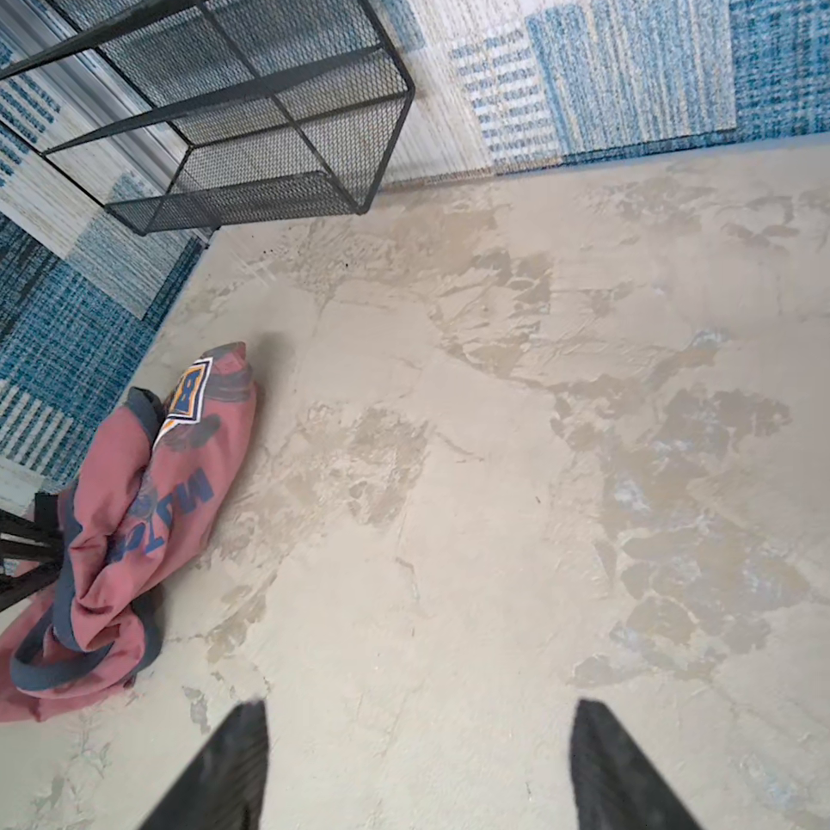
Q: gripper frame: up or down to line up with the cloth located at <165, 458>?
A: down
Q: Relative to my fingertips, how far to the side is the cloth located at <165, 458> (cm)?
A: 19.0 centimetres left
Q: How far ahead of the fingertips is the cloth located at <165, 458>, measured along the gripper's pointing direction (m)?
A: 0.325 metres
